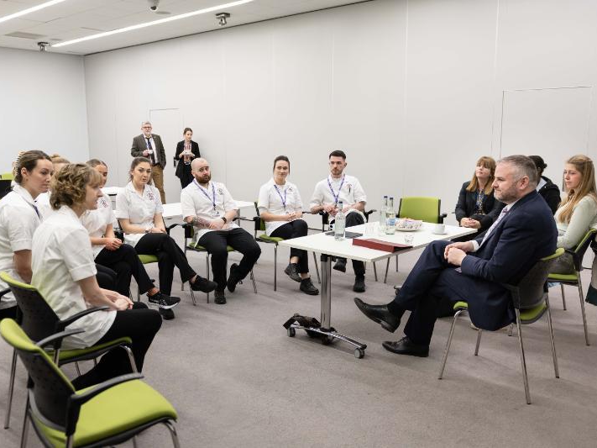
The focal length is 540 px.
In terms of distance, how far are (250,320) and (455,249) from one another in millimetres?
1831

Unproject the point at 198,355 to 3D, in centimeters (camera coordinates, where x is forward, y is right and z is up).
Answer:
(367, -68, -89)

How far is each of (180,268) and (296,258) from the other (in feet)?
3.99

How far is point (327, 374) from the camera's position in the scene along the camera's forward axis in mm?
3355

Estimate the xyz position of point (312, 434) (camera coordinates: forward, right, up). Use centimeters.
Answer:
(267, 7, -104)

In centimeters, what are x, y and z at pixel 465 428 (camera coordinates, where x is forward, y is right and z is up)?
(272, 84, -103)

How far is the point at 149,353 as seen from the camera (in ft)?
12.1

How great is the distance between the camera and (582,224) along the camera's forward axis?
12.6ft

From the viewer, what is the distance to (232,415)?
9.39ft

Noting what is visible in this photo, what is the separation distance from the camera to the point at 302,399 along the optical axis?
3.03 meters

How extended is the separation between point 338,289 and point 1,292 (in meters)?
3.14

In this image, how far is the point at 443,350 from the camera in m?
3.70

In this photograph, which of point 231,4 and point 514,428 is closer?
point 514,428

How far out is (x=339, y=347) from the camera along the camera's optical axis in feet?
12.4

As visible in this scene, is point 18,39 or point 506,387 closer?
point 506,387

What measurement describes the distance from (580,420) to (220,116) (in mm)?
8246

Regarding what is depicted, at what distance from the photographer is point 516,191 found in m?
3.06

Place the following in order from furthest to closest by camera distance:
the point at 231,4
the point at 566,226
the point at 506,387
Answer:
the point at 231,4, the point at 566,226, the point at 506,387

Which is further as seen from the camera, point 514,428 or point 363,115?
point 363,115

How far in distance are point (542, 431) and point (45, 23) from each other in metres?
9.68

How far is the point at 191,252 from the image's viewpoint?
23.2 ft

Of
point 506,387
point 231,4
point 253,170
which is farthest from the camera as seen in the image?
point 253,170

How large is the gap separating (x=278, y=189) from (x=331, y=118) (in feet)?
9.94
